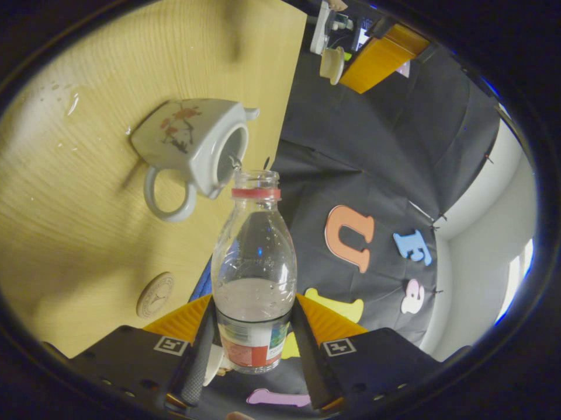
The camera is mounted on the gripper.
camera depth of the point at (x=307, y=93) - 81.1 cm
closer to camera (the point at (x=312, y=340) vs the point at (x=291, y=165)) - the point at (x=312, y=340)
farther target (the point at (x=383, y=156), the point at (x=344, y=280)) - the point at (x=383, y=156)
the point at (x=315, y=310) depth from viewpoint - 10.7 cm
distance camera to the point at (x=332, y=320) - 9.2 cm
